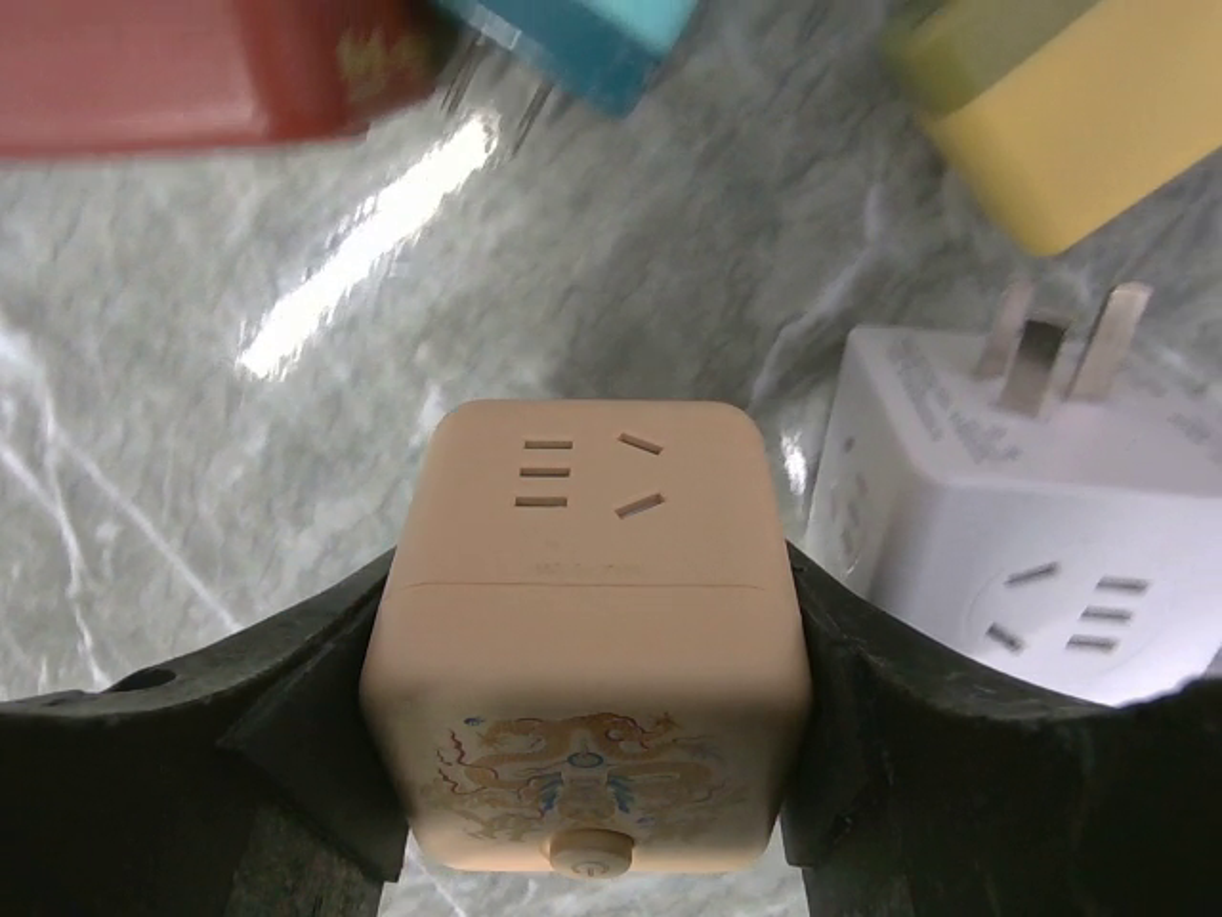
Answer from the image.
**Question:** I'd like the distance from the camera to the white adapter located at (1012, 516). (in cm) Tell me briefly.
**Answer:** The camera is 11.2 centimeters from the white adapter located at (1012, 516).

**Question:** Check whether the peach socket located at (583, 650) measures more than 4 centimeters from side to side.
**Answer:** Yes

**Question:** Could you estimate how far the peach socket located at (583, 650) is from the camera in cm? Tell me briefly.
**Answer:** I'd say 9.2 centimeters.

